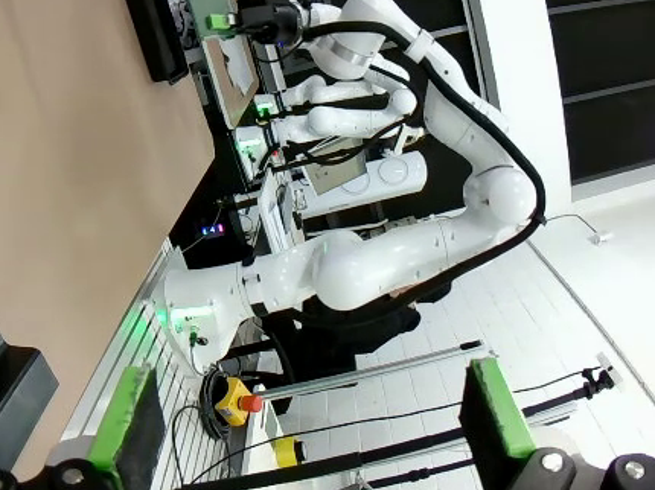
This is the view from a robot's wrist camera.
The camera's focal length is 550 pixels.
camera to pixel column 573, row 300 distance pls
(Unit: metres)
Close to 3.91 m.
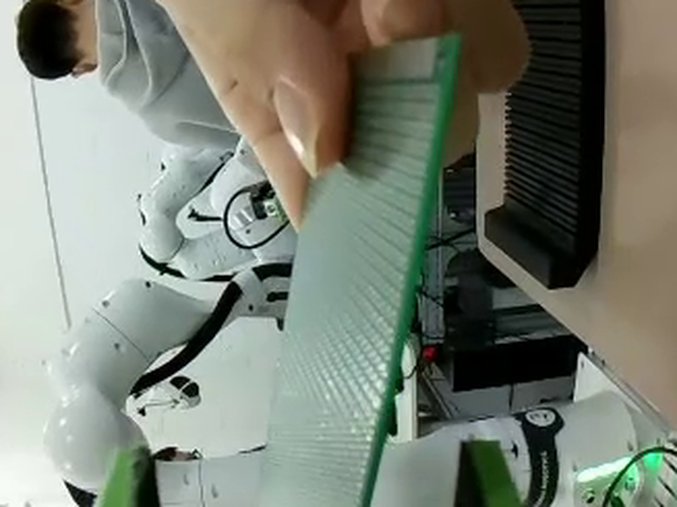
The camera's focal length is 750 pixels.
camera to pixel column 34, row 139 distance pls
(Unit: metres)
Close to 4.73 m.
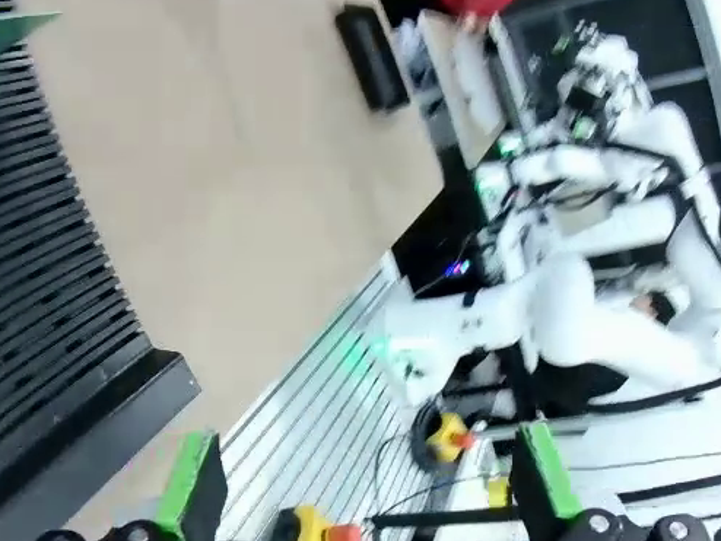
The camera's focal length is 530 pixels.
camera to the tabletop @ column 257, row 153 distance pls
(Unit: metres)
Close to 0.52 m.
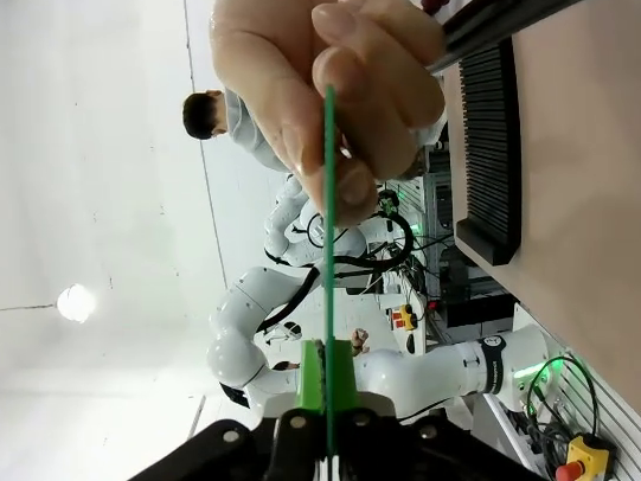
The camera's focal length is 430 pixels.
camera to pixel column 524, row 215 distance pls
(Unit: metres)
Close to 0.60 m.
